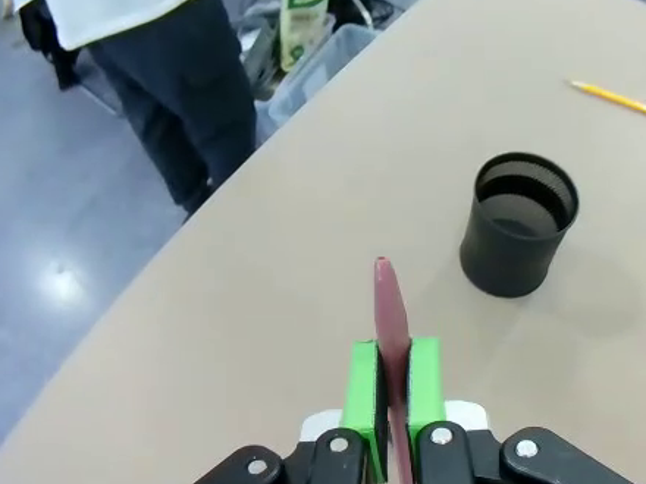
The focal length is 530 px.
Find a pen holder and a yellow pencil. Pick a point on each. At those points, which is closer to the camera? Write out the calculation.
Pen holder: at (526, 200), depth ≈ 45.3 cm
Yellow pencil: at (593, 90), depth ≈ 59.9 cm
Comparison: 45.3 < 59.9
Closer to the camera: pen holder
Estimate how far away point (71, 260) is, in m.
1.555
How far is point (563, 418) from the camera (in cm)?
40.1
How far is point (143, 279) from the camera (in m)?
0.467
